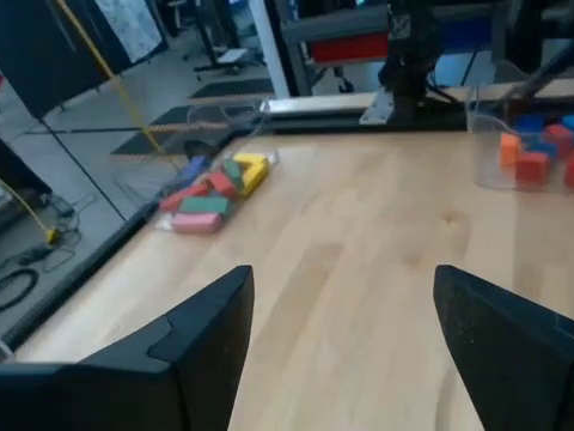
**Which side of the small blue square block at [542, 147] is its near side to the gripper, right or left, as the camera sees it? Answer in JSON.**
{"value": "left"}

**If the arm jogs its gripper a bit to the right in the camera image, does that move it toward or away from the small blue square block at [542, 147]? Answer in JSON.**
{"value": "toward"}

